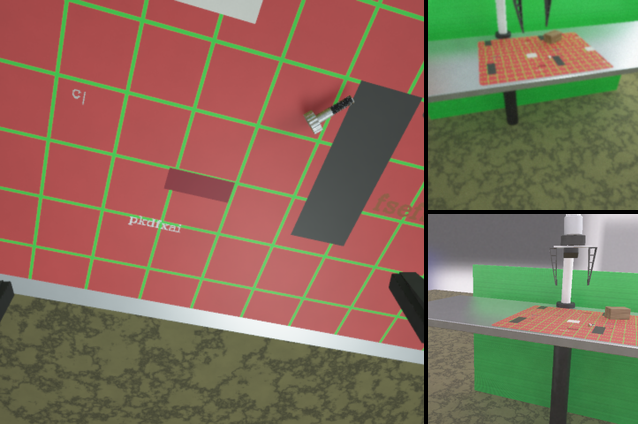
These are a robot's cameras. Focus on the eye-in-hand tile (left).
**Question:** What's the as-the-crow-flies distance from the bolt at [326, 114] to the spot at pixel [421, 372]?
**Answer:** 137.6 centimeters

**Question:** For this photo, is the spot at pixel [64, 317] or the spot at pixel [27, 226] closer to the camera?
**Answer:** the spot at pixel [27, 226]

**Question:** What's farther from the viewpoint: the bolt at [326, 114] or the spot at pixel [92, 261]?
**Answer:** the spot at pixel [92, 261]

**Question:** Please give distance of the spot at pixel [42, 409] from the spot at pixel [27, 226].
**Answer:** 128.4 centimeters

